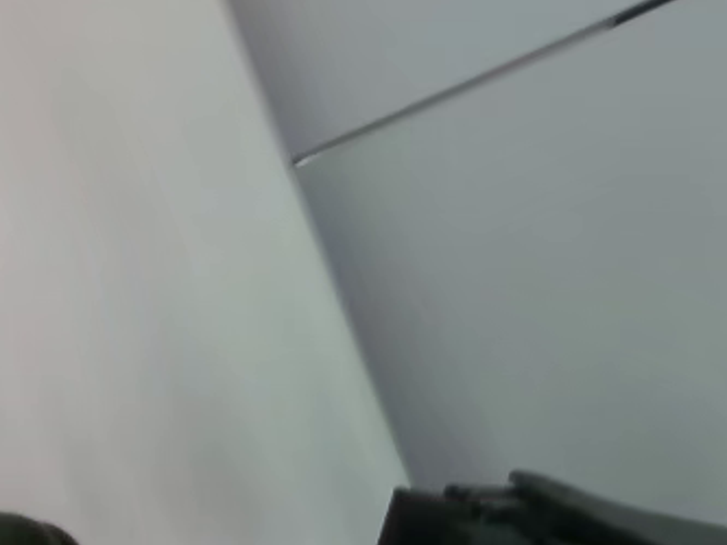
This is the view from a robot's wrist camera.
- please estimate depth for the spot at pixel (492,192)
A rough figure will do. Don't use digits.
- Twenty-five inches.
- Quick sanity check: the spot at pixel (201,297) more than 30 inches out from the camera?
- Nope.
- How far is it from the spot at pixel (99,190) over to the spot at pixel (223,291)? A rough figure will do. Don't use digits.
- Three inches.
